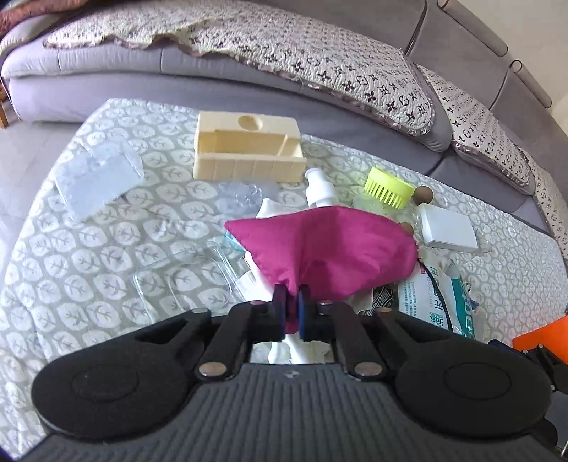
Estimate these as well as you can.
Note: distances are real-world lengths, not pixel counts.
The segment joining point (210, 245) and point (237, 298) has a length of 0.049 metres.
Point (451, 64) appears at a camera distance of 1.086 metres.
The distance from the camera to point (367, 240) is 0.186 metres.
